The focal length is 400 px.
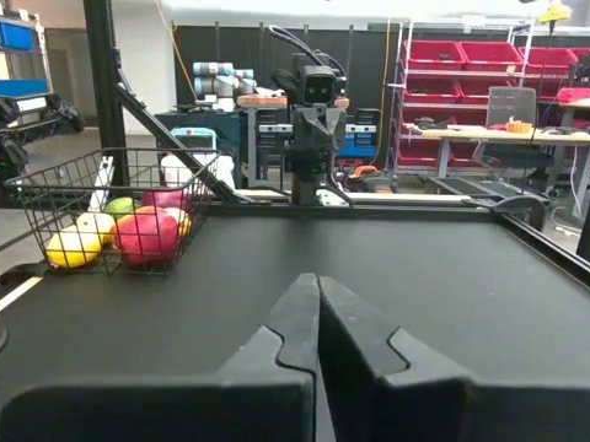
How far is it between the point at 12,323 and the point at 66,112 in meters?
0.367

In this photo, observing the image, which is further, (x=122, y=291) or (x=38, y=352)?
(x=122, y=291)

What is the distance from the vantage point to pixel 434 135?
3.176 metres

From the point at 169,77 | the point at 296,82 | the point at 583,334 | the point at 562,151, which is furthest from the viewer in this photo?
the point at 169,77

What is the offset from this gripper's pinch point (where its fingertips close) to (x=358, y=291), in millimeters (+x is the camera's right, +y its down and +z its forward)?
(70, 68, 380)

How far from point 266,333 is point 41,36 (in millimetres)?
5022

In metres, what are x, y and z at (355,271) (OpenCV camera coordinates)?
(0.082, 0.069, 0.541)

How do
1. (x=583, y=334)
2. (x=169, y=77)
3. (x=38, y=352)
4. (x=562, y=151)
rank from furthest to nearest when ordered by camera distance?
(x=169, y=77) > (x=562, y=151) > (x=583, y=334) > (x=38, y=352)

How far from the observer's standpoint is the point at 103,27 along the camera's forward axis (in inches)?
25.28

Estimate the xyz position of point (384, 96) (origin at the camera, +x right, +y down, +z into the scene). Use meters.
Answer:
(0.968, -1.359, 4.347)

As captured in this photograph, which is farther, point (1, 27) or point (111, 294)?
point (1, 27)

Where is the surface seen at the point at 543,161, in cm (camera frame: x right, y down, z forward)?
(219.6, -52.6, 353.7)

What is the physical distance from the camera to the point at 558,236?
3078 mm

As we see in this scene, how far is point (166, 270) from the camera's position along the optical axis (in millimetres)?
524

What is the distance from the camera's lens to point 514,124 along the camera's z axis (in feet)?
10.781

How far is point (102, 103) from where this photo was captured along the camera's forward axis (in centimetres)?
68.6

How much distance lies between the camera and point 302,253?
0.594m

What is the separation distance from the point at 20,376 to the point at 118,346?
0.267 ft

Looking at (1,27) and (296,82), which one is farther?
(1,27)

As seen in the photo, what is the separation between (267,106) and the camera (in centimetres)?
276.9

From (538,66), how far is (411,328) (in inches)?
190.35

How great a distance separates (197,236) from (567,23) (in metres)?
5.288

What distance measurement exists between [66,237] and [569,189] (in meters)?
4.322

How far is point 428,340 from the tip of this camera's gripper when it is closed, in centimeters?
33.1

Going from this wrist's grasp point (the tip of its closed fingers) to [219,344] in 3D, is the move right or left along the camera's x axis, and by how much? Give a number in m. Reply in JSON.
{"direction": "left", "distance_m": 0.081}

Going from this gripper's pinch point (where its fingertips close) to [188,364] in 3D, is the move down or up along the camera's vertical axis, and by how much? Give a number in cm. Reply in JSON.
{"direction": "down", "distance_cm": 11.0}

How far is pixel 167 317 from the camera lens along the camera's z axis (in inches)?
16.71
